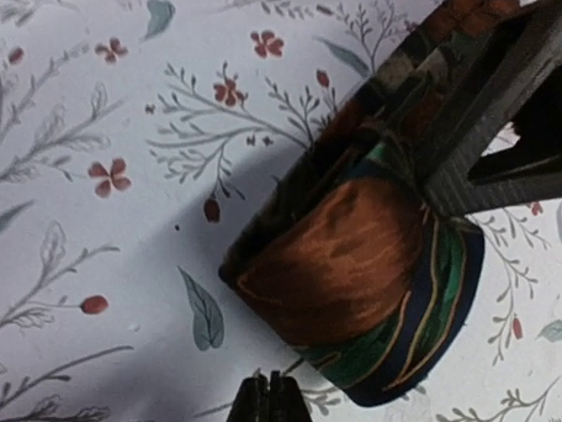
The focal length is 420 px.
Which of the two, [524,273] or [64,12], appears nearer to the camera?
[64,12]

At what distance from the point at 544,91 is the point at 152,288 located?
0.481 feet

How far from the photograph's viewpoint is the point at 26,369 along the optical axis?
0.326 feet

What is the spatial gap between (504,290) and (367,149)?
11.6cm

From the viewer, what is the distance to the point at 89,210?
0.12 metres

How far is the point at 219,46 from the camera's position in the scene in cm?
16.6

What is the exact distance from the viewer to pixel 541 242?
7.90 inches

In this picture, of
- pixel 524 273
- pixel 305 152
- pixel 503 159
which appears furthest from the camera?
pixel 524 273

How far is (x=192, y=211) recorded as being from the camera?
0.448ft

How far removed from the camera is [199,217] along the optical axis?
136 millimetres

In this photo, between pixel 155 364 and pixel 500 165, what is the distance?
129 mm

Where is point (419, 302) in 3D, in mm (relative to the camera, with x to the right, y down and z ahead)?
(37, 25, 106)

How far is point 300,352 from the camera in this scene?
0.11 metres

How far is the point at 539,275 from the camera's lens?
7.50 inches

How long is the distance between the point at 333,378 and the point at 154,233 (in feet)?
0.23

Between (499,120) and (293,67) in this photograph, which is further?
(293,67)

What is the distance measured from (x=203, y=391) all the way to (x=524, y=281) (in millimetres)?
159

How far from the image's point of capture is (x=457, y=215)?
13.1 centimetres

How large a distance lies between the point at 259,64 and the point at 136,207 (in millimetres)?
82

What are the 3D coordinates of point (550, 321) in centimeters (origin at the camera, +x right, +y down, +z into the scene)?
(13.9, 5.9, 18.3)

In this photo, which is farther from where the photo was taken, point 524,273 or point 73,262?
point 524,273

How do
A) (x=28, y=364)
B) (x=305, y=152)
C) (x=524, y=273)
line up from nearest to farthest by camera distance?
(x=28, y=364) < (x=305, y=152) < (x=524, y=273)

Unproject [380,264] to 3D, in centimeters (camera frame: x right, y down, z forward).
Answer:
(2.5, 1.3, 10.2)
